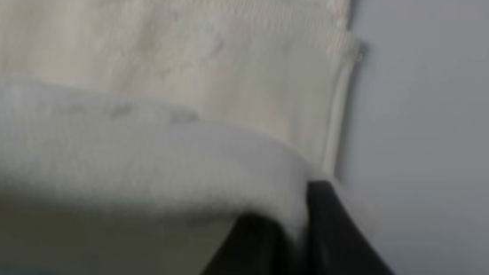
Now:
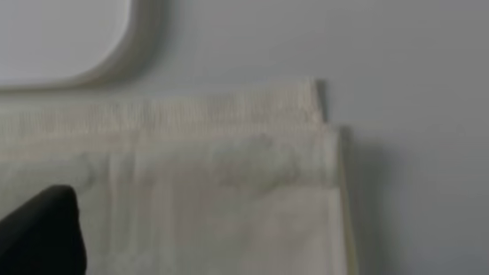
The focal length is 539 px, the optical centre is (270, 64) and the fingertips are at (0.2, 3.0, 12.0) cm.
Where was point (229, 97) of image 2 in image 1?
out of view
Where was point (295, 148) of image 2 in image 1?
[314, 43]
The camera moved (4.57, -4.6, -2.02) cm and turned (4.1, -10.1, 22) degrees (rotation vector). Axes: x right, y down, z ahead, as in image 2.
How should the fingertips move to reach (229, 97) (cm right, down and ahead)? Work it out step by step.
In image 1: out of view, so can't triangulate
Estimated depth ~ 26.4 cm
Right of the camera = (x - centre x) * depth / focal length = (229 - 270) * 26.4 / 539 = -2.0 cm
Down from the camera = (y - centre y) * depth / focal length = (97 - 64) * 26.4 / 539 = 1.6 cm
Offset = (right, down, depth) - fingertips = (-2.0, 1.6, 26.4) - (0.2, 3.0, 12.0) = (-2.2, -1.4, 14.4) cm
Would the fingertips close on that exact spot? no
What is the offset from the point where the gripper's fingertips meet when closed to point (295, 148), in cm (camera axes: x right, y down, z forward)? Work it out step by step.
In image 1: (314, 43)
Lens distortion: small
With the camera's turn undone = (314, 43) rotated by (-4.1, 10.1, -22) degrees = (405, 47)
Disparity in x = 405 - 295 = 110 px
Pixels from centre = 405 - 270 = 135 px
Depth = (focal length * move right - pixels from centre * move ahead) / disparity = (539 * 4.57 - 135 * (-2.02)) / 110 = (2463.23 - (-272.7)) / 110 = 2735.93 / 110 = 24.9 cm
Right of the camera = (x - centre x) * depth / focal length = (295 - 270) * 24.9 / 539 = 1.2 cm
Down from the camera = (y - centre y) * depth / focal length = (148 - 64) * 24.9 / 539 = 3.9 cm
Offset = (right, down, depth) - fingertips = (1.2, 3.9, 24.9) - (0.2, 3.0, 12.0) = (1.0, 0.9, 12.9) cm
Would the fingertips close on that exact spot? no
